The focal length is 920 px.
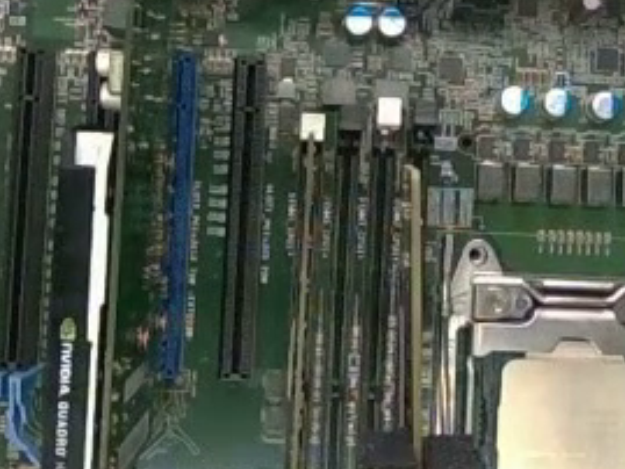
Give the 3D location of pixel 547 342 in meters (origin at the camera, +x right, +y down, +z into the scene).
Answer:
(0.066, 0.030, 0.262)

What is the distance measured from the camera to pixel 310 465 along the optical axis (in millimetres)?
269

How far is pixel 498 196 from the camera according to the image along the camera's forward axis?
264mm

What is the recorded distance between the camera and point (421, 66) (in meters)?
0.264

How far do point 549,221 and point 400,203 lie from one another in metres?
0.044

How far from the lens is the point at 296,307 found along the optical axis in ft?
0.873

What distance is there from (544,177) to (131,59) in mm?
128

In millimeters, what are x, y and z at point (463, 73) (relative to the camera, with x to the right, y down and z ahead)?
(44, -47, 262)

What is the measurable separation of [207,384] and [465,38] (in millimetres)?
124

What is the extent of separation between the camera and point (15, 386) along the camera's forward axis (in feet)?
0.846

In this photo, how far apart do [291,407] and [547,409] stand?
0.071 meters

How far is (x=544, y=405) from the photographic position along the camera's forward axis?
0.860ft

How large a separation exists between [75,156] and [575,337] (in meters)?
0.146

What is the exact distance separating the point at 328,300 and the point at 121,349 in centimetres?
7.6

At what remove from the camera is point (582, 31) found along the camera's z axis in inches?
10.32

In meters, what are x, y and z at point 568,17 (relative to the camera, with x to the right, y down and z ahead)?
(0.075, -0.063, 0.262)

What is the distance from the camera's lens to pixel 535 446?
0.863 ft

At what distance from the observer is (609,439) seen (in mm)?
262
